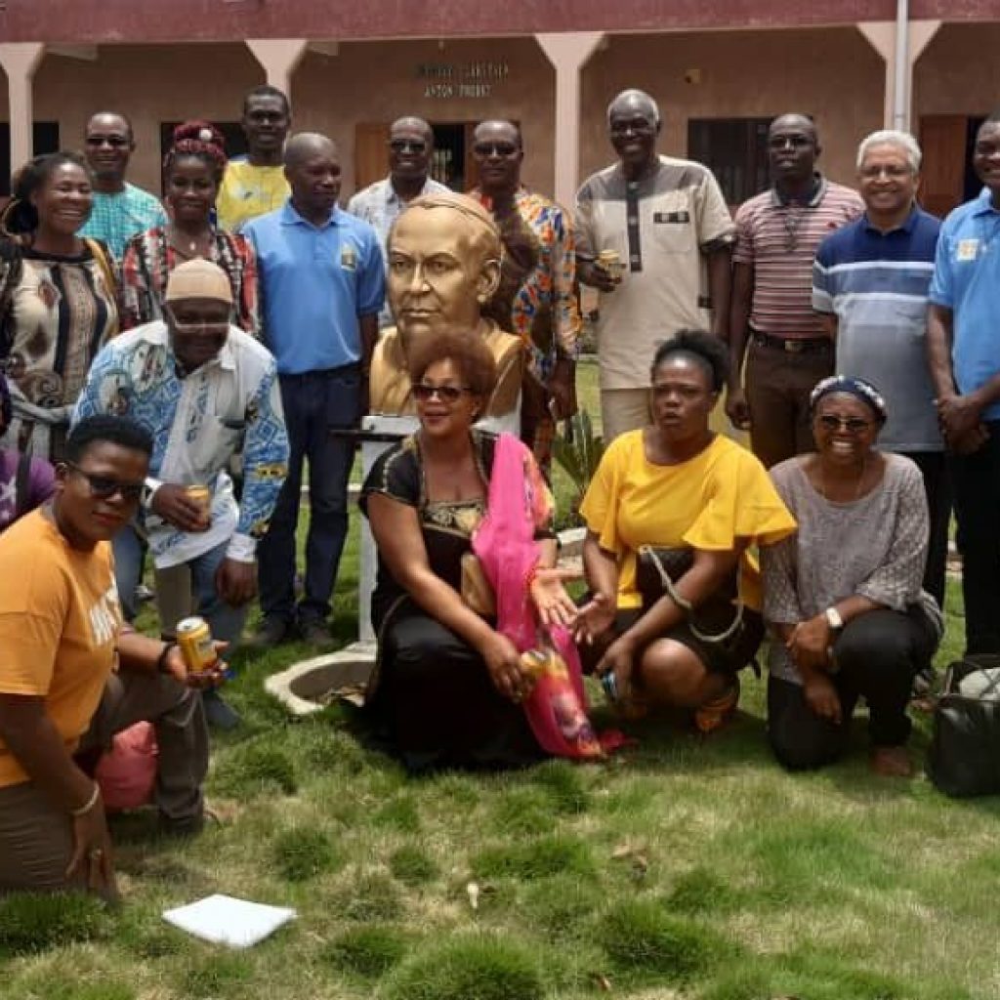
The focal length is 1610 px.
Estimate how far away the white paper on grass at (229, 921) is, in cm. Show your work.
Edge pixels: (162, 917), (295, 912)
True size: about 33.6 cm
Size in the image = sqrt((295 - 162)^2 + (917 - 912)^2) = 133 px
Depth = focal length * true size / size in the image = 1610 * 33.6 / 133 = 406.7 cm
